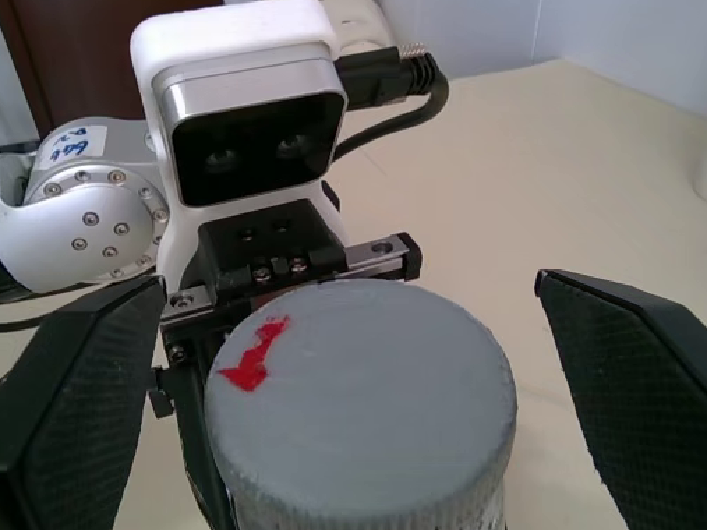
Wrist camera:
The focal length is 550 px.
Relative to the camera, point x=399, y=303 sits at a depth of ten centimetres.
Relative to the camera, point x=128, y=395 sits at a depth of eight centimetres.
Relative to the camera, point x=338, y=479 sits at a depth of seven centimetres.
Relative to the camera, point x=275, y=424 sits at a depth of eight centimetres.
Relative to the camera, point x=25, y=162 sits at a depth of twenty-one centimetres.
